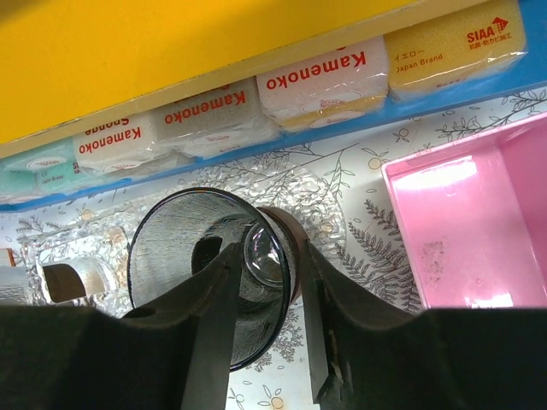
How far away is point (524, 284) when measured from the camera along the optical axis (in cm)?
20.2

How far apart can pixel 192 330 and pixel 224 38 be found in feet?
0.307

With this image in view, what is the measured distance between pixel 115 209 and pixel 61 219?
0.070 m

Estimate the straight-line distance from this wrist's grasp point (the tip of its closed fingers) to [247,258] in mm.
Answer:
92

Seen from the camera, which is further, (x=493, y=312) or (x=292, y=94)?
(x=292, y=94)

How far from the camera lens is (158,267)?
0.174 m

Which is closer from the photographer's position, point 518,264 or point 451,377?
point 451,377

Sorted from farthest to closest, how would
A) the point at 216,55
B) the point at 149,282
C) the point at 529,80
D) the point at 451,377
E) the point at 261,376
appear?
the point at 261,376, the point at 529,80, the point at 149,282, the point at 216,55, the point at 451,377

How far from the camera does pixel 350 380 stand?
6.2cm

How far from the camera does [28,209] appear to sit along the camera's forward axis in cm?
33.5

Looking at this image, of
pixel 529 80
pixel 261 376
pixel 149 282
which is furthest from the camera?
pixel 261 376

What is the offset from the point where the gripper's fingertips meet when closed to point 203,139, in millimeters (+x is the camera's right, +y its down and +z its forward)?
(-43, -63, 62)

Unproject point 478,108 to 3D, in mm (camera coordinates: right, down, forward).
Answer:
(130, -64, 212)

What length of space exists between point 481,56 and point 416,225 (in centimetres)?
10.4

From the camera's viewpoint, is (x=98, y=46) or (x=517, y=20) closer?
(x=98, y=46)

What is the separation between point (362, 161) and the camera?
0.235 metres

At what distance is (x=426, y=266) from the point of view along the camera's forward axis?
0.219 metres

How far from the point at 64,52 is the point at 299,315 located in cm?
21.2

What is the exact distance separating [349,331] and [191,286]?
0.176 ft

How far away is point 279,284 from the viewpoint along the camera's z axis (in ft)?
0.779

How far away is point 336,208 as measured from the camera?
9.50 inches

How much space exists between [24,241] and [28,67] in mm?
275

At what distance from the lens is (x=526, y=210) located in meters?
0.192

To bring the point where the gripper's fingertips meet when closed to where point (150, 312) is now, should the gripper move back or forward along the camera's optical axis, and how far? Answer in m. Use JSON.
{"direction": "back", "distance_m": 0.074}

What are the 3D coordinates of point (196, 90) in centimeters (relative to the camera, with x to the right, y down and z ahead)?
(-2.9, -4.4, 12.5)

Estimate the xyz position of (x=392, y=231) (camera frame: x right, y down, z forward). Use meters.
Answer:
(0.081, 0.016, 0.229)

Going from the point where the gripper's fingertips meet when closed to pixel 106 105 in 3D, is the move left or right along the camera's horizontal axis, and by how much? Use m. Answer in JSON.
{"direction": "left", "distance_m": 0.063}
